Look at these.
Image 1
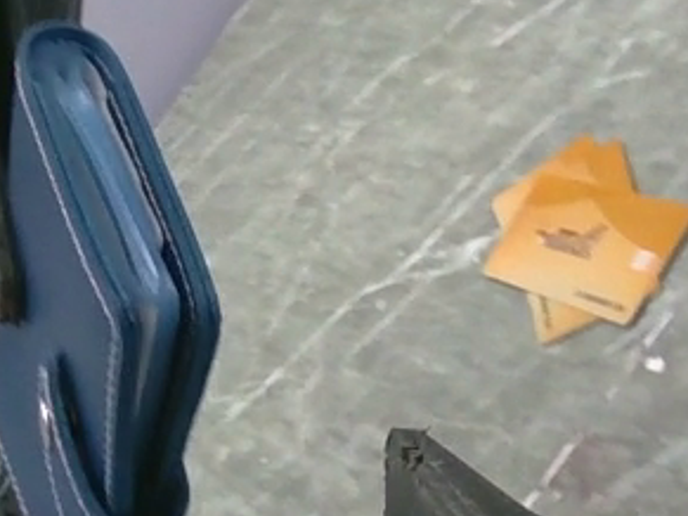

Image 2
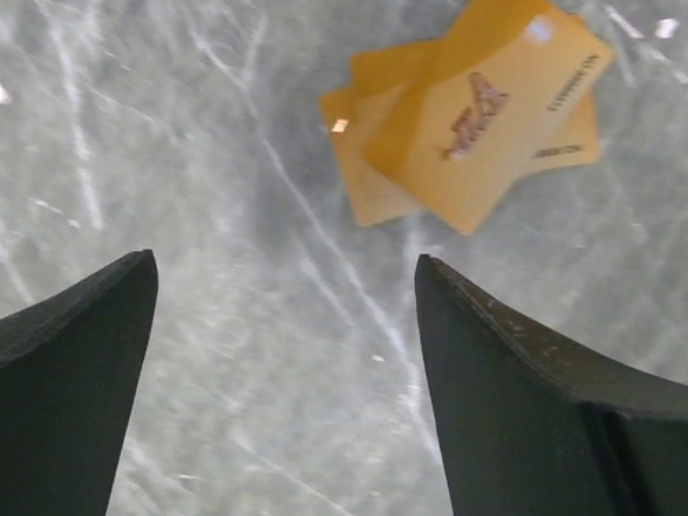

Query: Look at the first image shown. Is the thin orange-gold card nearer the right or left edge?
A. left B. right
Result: B.
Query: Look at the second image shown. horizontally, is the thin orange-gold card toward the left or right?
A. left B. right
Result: B.
